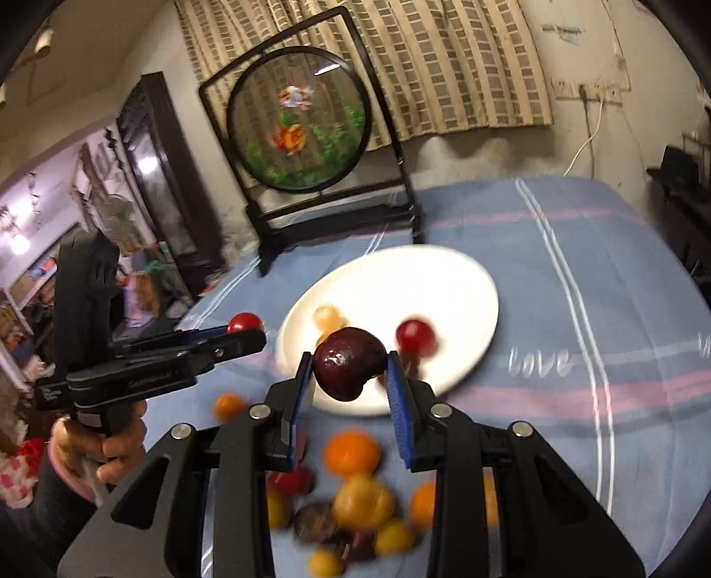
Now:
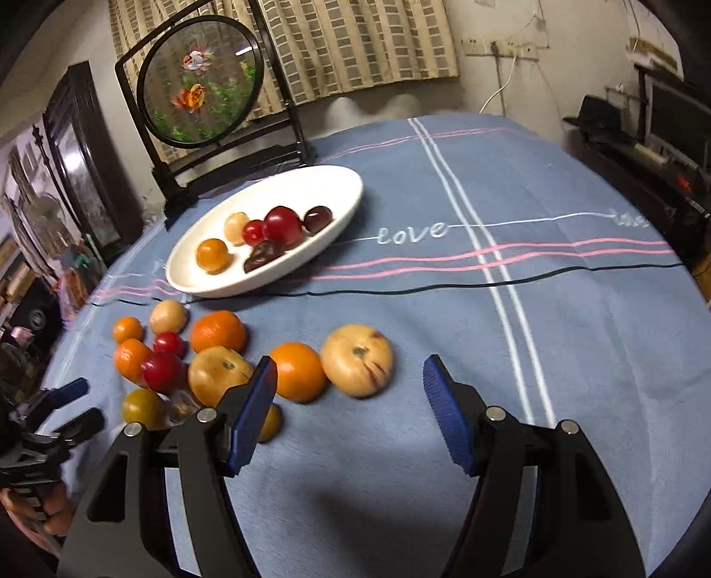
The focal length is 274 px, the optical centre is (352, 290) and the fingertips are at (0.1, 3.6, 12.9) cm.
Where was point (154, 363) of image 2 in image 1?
[285, 478]
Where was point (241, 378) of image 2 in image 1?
[384, 509]
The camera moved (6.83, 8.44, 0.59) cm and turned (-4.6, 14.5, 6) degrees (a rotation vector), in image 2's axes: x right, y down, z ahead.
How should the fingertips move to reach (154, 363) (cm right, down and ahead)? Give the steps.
Same point in image 1: (285, 478)
Lens distortion: too large to triangulate
Depth by eye ≈ 16.8 cm
Right of the camera ≈ -15.6 cm
Down from the camera ≈ 5.8 cm
From the fingertips = (right, down, depth) - fingertips = (-15.6, 5.8, 16.8) - (0.1, 3.6, 12.9) = (-15.7, 2.2, 3.9) cm
Would the fingertips close on that exact spot? no
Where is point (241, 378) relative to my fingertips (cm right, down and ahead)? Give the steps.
Same point in image 1: (384, 509)
Lens distortion: too large to triangulate
Depth by eye ≈ 15.5 cm
Right of the camera ≈ -6.9 cm
Down from the camera ≈ 5.5 cm
From the fingertips = (right, down, depth) - fingertips = (-6.9, 5.5, 15.5) - (0.1, 3.6, 12.9) = (-7.0, 1.9, 2.6) cm
Would the fingertips close on that exact spot? no
